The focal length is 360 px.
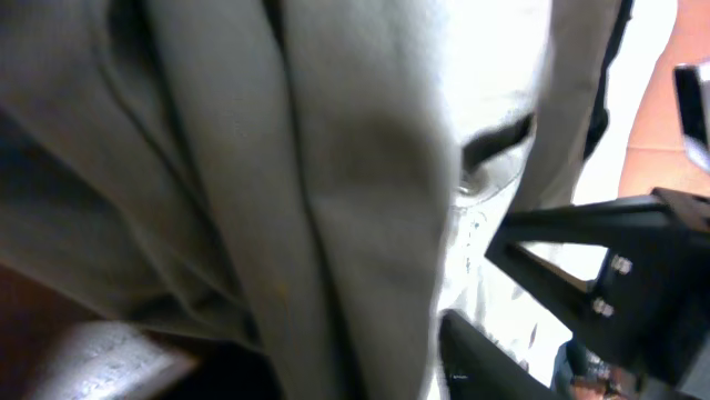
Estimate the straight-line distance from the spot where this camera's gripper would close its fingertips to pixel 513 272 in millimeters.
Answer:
114

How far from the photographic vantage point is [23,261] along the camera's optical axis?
0.06m

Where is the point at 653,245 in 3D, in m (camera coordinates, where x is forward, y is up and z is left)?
(0.136, -0.017, -0.113)

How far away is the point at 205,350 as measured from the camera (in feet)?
0.26

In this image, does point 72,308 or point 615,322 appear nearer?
point 72,308

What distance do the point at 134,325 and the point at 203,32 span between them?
0.189 ft

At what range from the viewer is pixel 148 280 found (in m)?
0.07

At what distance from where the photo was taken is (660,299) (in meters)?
0.14

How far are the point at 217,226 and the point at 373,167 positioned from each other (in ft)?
0.10

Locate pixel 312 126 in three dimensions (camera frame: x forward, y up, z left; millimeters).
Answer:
(67, 14, 9)

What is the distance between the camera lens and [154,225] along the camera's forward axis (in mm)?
67

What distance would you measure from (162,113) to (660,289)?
174 mm

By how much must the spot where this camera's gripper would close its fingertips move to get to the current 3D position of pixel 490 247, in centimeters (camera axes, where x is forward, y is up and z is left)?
(8.9, 1.0, -6.9)

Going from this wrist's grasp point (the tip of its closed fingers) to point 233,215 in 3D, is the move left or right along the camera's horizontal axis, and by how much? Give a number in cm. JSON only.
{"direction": "left", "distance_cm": 2.2}

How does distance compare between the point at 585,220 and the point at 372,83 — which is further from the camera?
the point at 585,220

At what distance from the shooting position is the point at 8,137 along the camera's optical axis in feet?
0.18

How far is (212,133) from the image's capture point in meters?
0.06

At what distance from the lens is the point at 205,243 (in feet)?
0.23

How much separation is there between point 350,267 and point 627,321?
13.8 cm

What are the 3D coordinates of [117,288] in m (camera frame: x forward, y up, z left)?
(0.068, -0.017, 0.046)

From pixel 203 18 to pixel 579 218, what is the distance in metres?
0.16

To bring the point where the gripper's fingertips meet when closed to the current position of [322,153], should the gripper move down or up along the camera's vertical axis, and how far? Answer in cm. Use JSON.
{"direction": "up", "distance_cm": 4.3}

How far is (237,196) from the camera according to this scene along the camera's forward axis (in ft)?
0.21

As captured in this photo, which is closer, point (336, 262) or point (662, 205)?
point (336, 262)

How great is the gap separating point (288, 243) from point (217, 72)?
33mm
